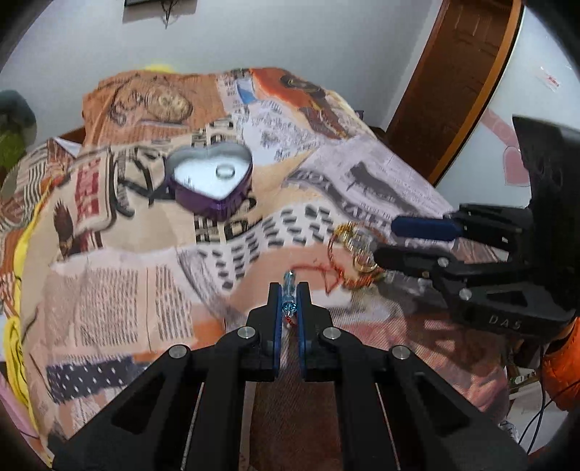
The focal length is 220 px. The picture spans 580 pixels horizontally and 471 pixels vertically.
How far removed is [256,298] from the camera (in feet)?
0.46

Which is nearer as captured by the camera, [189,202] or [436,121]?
[189,202]

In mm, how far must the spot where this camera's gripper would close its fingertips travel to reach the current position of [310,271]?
30

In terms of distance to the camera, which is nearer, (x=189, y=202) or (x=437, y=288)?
(x=437, y=288)

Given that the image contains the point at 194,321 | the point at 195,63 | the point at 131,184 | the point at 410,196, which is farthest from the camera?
the point at 195,63

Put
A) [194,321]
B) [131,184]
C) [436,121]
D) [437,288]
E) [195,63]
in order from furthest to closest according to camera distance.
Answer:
[436,121], [195,63], [131,184], [194,321], [437,288]

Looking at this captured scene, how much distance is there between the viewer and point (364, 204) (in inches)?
9.18

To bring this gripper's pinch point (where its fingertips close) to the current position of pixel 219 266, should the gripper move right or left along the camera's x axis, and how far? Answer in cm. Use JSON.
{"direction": "left", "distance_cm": 6.1}

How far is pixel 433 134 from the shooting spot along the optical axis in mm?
1497

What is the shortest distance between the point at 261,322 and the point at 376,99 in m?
2.22

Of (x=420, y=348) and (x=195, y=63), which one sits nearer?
(x=420, y=348)

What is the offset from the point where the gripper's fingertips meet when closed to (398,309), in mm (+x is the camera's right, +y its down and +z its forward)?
(76, 19, 6)

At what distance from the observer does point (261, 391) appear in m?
0.09

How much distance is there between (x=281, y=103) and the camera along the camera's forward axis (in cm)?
46.7

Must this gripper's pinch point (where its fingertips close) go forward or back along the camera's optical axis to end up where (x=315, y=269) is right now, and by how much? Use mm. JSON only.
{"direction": "forward", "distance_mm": 28}

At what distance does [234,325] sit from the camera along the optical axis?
13.4 centimetres

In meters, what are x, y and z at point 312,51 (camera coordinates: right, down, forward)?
(0.148, -1.241, 1.140)

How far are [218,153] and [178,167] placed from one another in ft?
0.17

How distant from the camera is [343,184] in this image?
0.25 m

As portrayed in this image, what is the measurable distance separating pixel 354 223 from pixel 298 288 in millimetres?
113

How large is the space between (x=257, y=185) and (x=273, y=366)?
8.66 inches

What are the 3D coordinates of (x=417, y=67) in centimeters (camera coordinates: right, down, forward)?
(116.7, -152.0, 136.2)

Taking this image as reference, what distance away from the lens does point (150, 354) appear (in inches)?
4.46

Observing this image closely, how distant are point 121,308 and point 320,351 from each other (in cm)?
15.0

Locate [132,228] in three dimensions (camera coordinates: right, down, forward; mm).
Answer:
(-158, -5, 183)

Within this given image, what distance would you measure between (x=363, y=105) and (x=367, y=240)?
2016mm

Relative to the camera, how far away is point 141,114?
35.2 centimetres
